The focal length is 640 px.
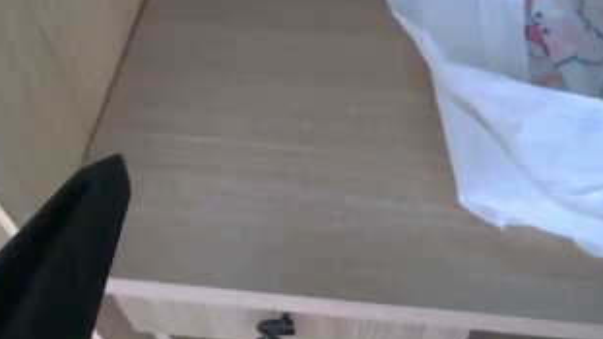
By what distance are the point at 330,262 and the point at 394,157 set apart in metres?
0.105

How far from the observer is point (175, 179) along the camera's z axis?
49.9 centimetres

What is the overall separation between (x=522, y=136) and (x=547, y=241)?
0.280 ft

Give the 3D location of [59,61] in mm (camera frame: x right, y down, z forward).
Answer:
(-169, -75, 462)

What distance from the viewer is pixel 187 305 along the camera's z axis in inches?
19.37

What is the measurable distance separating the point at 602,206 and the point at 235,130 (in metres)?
0.275

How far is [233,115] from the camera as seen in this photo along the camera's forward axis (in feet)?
1.759

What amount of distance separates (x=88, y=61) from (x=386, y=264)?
276 millimetres

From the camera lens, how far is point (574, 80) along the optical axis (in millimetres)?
547

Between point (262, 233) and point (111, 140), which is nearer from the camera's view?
point (262, 233)

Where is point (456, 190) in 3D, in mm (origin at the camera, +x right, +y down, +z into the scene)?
(107, 16, 448)

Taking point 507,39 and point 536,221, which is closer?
point 536,221

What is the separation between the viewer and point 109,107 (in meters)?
0.542

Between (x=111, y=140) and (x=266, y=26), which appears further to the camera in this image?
(x=266, y=26)

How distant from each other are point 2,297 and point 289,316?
0.397m

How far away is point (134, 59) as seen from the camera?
22.63 inches

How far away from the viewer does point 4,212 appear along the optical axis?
40.4 centimetres

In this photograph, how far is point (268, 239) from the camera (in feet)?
1.530

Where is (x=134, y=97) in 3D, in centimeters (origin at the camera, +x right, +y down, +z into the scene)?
(-13.8, -5.8, 54.8)

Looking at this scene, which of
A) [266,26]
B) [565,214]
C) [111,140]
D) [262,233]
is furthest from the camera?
[266,26]

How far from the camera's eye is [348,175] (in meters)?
0.499

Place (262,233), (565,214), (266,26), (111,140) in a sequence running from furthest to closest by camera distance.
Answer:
(266,26), (111,140), (262,233), (565,214)
